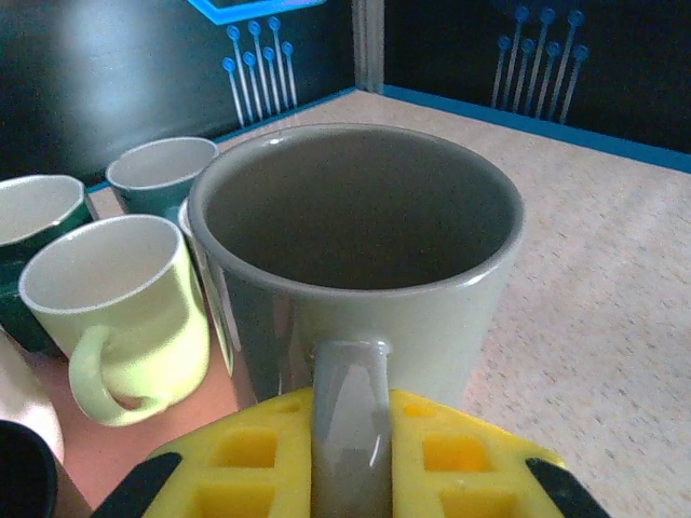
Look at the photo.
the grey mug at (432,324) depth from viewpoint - 3.1 inches
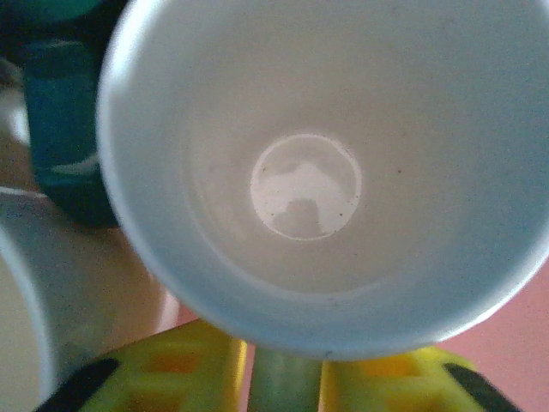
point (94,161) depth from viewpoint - 2.4 inches
